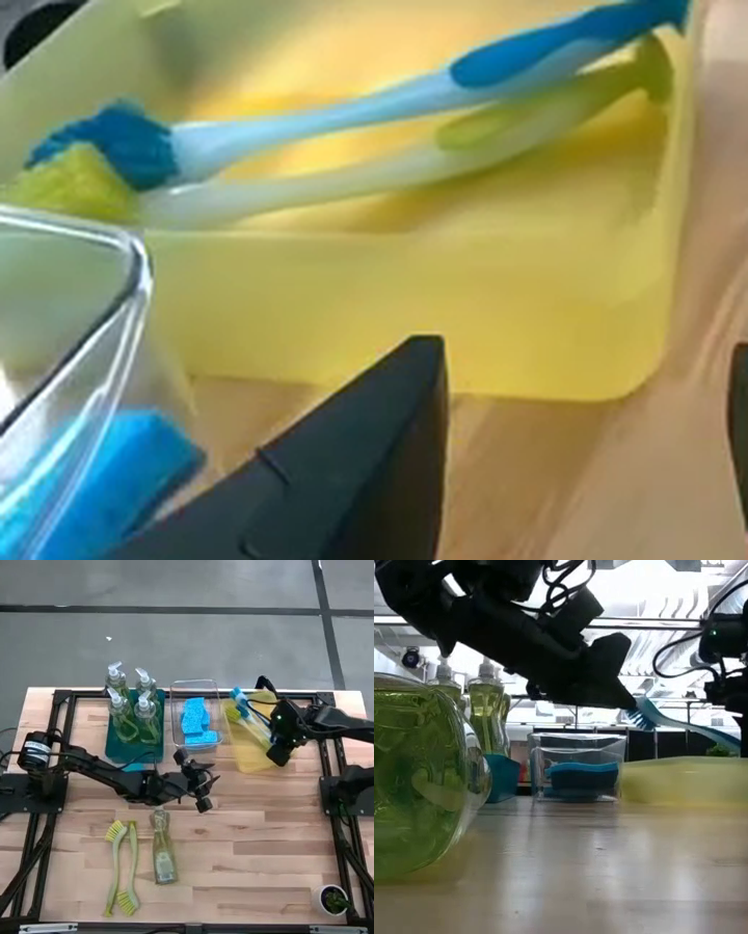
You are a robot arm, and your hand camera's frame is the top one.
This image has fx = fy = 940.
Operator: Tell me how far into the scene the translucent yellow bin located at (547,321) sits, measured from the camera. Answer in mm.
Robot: 248
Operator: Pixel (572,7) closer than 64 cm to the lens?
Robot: yes
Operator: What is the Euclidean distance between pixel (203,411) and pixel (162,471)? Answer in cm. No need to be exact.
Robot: 8
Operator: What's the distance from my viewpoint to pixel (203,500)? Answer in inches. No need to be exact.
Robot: 3
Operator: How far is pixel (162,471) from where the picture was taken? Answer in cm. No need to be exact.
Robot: 22
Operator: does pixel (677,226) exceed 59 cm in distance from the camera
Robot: no
